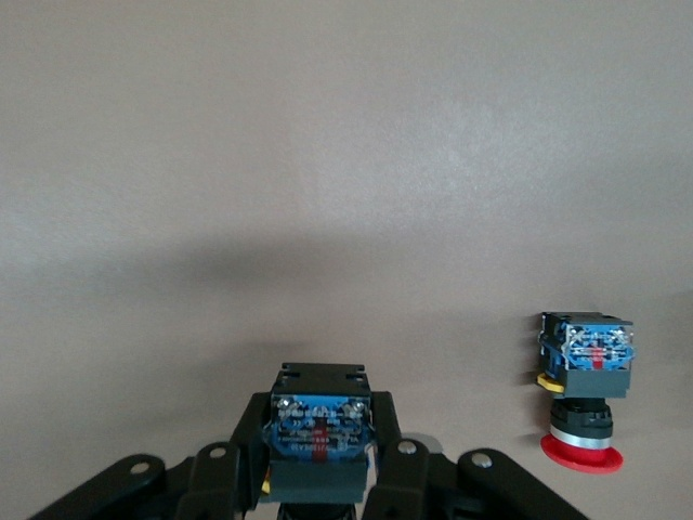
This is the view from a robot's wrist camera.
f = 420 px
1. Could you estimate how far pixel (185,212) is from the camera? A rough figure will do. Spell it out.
Twenty-three centimetres
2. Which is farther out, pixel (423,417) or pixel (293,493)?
Pixel (423,417)
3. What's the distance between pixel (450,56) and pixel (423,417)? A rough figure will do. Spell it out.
Twenty centimetres
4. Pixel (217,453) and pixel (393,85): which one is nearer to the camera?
Pixel (217,453)
